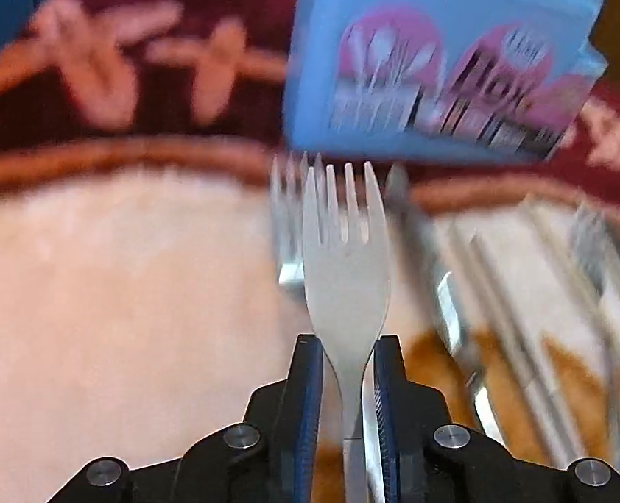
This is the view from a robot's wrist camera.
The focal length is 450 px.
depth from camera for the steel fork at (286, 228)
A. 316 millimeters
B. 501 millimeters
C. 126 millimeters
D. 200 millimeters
D
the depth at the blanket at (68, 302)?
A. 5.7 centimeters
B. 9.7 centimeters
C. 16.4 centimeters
C
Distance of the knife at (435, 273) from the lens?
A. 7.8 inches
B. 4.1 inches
A
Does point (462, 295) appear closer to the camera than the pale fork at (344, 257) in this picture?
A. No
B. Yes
A
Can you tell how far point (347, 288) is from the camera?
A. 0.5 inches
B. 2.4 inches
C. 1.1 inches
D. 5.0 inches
D
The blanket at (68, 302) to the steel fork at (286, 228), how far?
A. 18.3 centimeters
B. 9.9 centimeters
B
